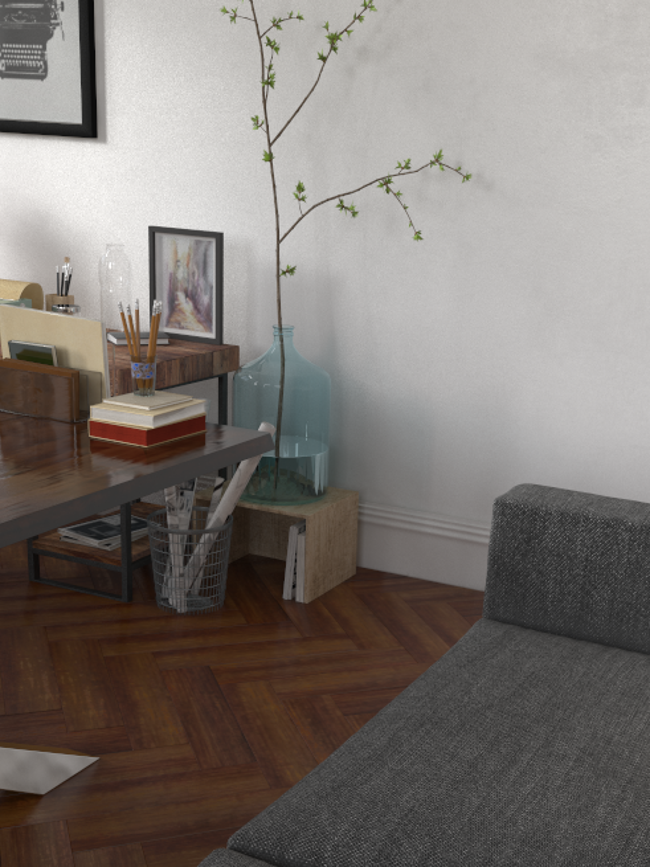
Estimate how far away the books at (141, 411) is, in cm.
263.9
